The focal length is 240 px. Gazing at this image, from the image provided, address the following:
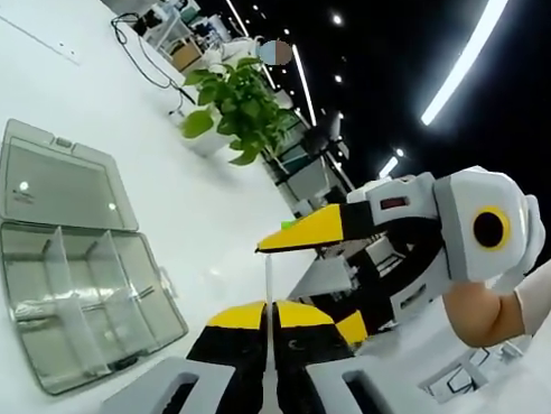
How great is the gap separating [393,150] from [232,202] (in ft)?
14.057

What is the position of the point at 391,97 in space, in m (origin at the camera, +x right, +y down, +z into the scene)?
(1.888, -1.746, 3.188)

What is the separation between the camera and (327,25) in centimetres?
314.3

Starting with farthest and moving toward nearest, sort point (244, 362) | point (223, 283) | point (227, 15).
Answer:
point (227, 15) > point (223, 283) > point (244, 362)

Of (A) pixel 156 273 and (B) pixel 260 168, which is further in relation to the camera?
(B) pixel 260 168

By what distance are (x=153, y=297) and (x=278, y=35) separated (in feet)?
18.851

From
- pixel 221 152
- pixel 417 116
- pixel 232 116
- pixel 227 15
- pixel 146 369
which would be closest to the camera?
pixel 146 369

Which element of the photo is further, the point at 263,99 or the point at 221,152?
the point at 221,152

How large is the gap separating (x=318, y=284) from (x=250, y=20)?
19.351ft

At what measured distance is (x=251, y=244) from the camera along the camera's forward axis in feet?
2.122

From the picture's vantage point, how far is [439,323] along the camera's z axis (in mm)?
1781

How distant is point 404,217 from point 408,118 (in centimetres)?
389.6

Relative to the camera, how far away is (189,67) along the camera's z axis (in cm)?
365.4

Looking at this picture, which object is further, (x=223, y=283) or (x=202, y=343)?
(x=223, y=283)

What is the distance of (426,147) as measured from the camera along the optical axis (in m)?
3.155

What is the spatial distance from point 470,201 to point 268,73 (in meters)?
5.897

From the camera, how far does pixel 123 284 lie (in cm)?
20.3

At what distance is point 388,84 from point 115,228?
12.981 feet

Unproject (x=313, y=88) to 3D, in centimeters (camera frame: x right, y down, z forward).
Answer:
(88.7, -273.6, 493.7)

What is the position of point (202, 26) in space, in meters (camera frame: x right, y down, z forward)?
(-1.503, -3.741, 3.685)

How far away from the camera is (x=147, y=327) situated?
0.650 ft

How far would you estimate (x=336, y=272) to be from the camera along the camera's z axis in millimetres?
1279

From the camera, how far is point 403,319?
4.94 inches
